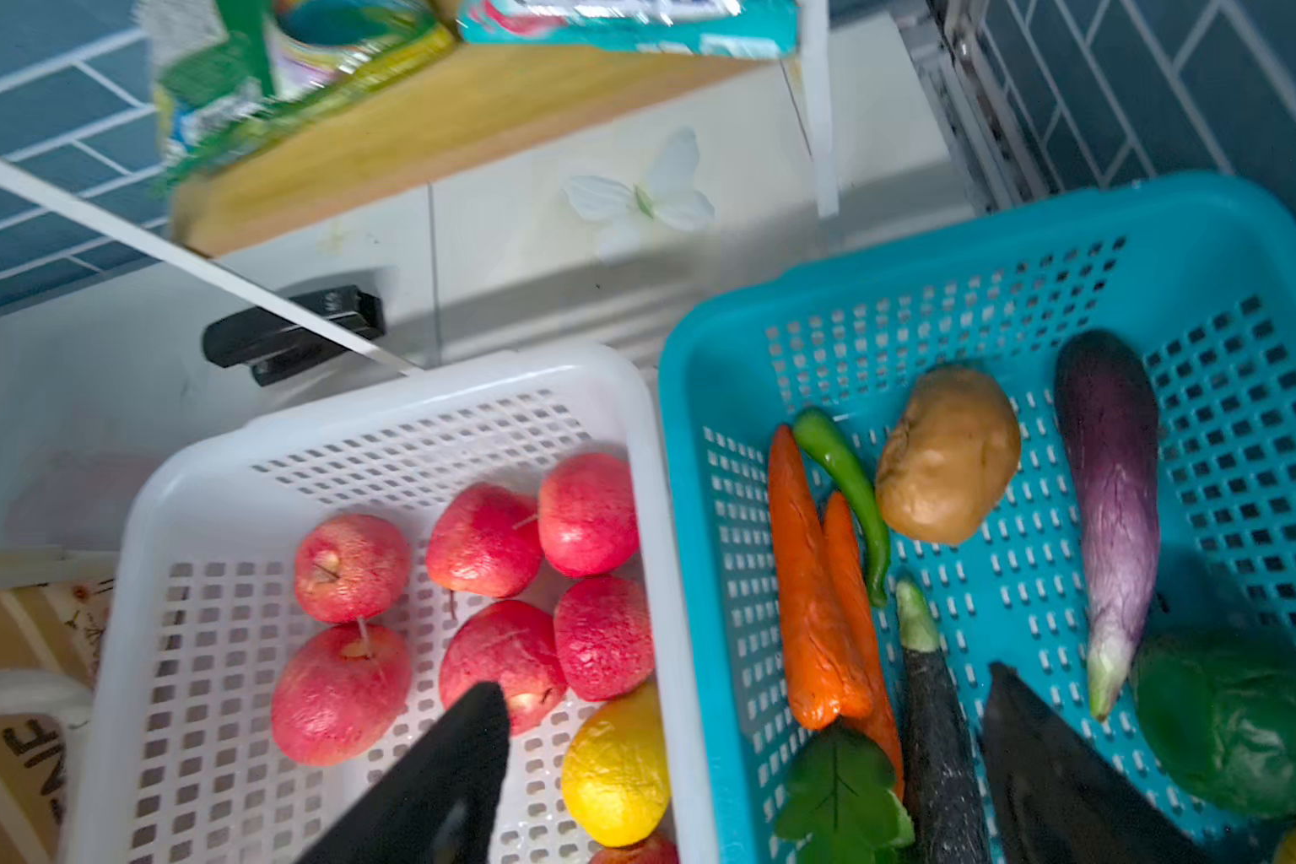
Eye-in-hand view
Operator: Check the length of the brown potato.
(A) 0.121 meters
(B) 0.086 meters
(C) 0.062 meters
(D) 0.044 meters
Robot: (B) 0.086 meters
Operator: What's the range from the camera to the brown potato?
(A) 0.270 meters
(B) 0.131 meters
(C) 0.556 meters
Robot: (A) 0.270 meters
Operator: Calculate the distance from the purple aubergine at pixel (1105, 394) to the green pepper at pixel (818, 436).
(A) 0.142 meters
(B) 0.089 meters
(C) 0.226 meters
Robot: (A) 0.142 meters
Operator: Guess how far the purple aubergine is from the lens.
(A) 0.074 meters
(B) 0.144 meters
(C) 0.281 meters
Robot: (C) 0.281 meters
